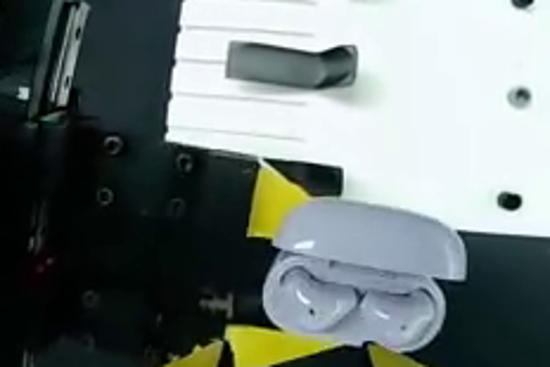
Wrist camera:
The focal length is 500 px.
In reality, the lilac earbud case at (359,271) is 1.8 in wide.
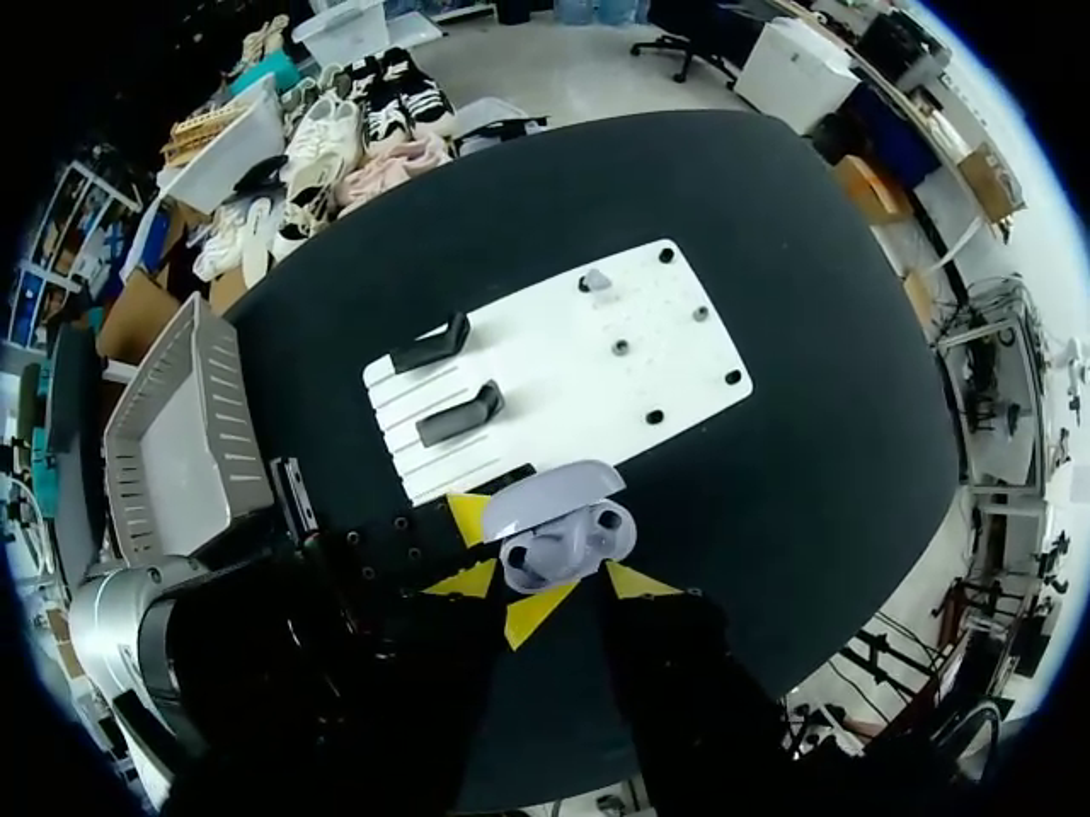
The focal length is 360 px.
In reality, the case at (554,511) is 1.7 in wide.
